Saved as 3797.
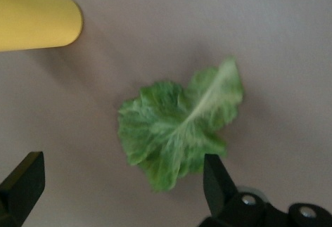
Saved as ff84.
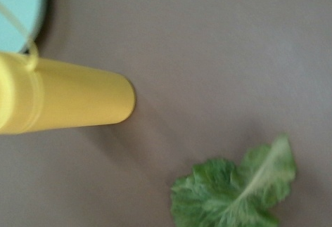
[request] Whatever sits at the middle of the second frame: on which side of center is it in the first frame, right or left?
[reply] Left.
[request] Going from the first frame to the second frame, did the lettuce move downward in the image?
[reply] Yes.
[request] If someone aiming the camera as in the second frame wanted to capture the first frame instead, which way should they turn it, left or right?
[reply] Right.
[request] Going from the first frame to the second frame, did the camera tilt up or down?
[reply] Up.
